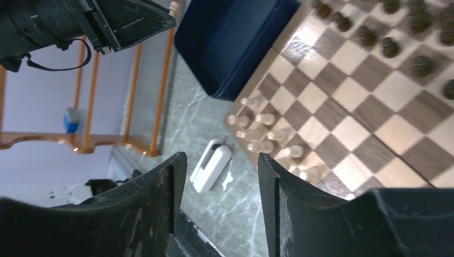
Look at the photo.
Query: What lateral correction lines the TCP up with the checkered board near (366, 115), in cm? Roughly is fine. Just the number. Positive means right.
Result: 15
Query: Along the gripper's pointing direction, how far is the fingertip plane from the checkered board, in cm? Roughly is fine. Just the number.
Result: 8
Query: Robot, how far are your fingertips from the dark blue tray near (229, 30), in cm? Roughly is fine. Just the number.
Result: 34
